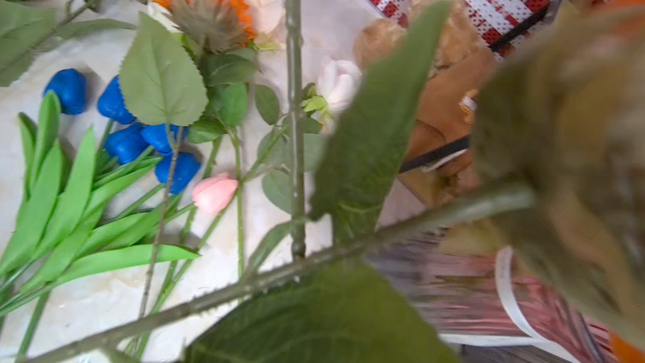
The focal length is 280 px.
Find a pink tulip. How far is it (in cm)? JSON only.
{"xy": [213, 192], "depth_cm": 27.9}
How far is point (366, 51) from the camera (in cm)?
34.0
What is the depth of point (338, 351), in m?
0.067
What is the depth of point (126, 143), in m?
0.267
